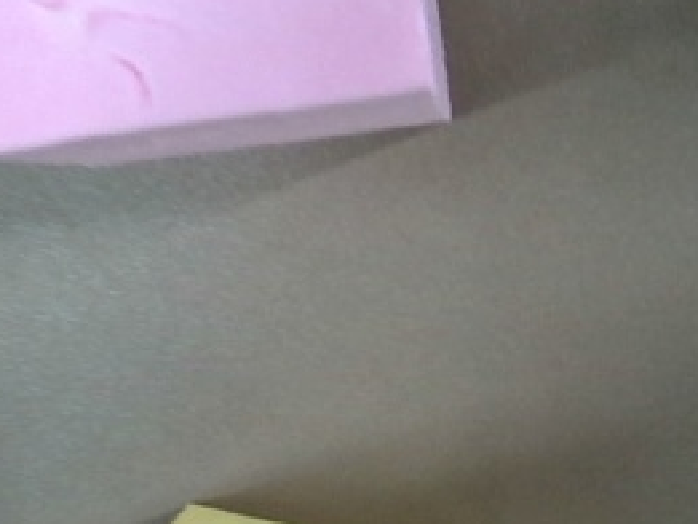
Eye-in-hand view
Judging by depth only, is the surface at <84, 41> nearer to the viewer than the surface at <175, 351>?
yes
Between the surface at <661, 86> and the surface at <84, 41>, how far is it? Roughly is fine.
10 centimeters
Which of the surface at <661, 86> or the surface at <129, 126> is the shorter distance from the camera?
the surface at <129, 126>
From the camera, how far is the surface at <455, 33>? Roughly is fine.
18 centimeters
What depth would a depth sensor at the camera report for the surface at <231, 413>? Roughly is fine.
19 centimeters
